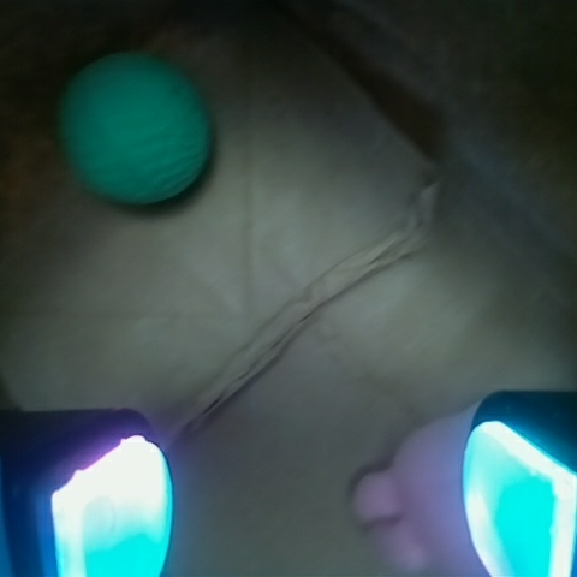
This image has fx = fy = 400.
1. Quick check: width of the green ball @ (134,114)?
(A) 323 millimeters (B) 162 millimeters (C) 41 millimeters (D) 82 millimeters
C
